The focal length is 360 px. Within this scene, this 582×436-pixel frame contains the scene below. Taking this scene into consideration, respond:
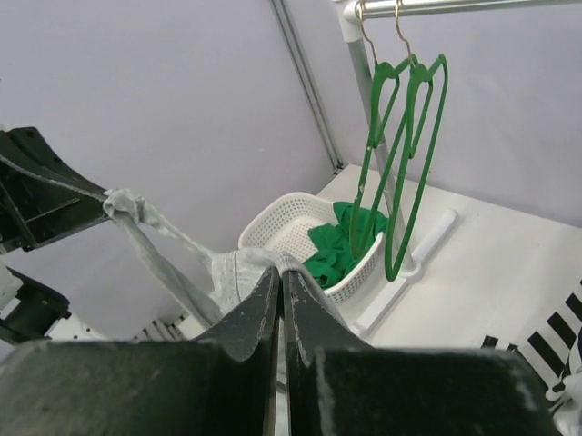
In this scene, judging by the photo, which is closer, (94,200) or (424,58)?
(94,200)

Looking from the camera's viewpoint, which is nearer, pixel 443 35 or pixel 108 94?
pixel 443 35

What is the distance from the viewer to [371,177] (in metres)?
1.056

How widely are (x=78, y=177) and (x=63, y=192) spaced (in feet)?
0.065

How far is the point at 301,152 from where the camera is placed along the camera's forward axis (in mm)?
1094

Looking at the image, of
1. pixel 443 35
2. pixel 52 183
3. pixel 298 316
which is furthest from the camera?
pixel 443 35

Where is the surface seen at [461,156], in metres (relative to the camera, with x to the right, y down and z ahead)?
(0.393, -0.148, 0.816)

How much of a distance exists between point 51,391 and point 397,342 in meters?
0.722

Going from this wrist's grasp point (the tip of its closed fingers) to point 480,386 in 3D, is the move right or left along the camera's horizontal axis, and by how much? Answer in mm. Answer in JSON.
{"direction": "right", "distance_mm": 21}

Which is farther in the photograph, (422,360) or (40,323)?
(40,323)

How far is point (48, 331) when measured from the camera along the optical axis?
0.563m

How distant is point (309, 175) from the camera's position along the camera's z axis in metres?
1.150

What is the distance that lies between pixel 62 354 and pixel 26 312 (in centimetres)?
66.0

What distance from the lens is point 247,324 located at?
8.3 centimetres

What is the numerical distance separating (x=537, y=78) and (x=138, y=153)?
79.0cm

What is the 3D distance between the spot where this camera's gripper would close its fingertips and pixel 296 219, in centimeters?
87.2

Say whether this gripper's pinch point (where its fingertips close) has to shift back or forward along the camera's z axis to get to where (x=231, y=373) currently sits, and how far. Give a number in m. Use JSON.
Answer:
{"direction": "back", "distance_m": 0.108}

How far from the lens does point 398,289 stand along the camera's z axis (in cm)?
73.9

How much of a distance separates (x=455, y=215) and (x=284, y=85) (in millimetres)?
559

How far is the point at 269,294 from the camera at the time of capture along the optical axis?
0.104 metres

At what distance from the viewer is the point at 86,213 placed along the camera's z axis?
0.289 metres

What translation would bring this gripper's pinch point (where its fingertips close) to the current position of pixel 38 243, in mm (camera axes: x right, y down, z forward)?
(-208, -1, 147)

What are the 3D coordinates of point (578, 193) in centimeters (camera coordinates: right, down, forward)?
(55.0, -5.4, 67.2)

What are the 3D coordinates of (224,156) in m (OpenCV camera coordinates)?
(-0.175, -0.169, 0.934)

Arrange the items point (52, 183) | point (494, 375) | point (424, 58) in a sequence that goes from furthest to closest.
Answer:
point (424, 58), point (52, 183), point (494, 375)

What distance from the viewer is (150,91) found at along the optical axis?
769 mm

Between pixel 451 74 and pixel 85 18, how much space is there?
0.707 metres
